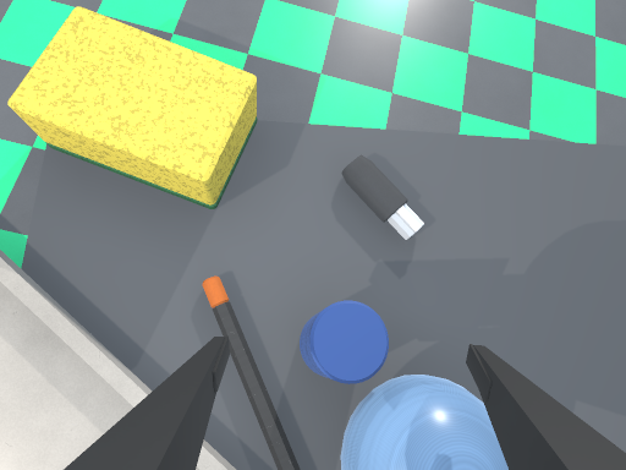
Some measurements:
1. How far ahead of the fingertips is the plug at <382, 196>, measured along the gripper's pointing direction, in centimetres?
9.9cm
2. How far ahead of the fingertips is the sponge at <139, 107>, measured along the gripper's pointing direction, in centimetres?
7.9cm
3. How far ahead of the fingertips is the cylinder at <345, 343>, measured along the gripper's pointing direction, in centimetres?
2.5cm
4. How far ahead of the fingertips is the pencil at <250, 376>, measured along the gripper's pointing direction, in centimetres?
3.8cm
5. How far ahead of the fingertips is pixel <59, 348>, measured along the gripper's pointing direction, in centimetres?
3.9cm
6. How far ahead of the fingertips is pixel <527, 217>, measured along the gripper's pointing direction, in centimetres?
11.8cm
